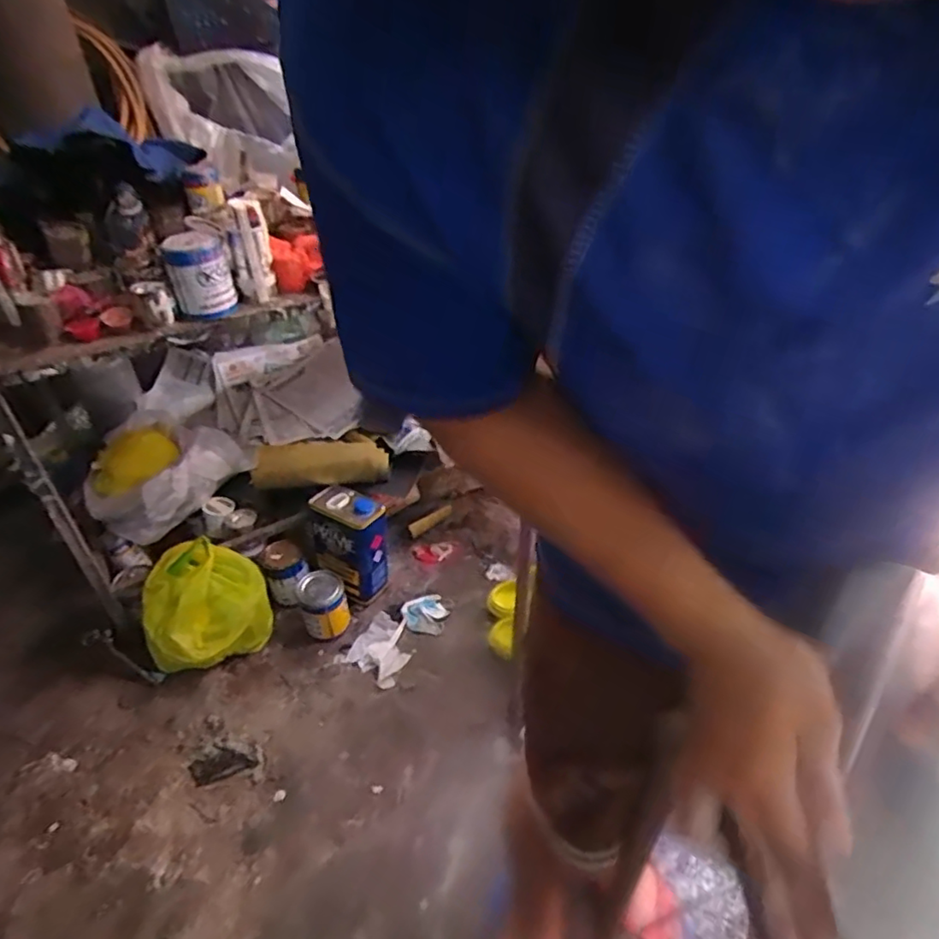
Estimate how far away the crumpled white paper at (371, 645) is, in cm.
139.3
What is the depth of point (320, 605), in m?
1.37
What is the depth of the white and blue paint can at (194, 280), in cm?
114.3
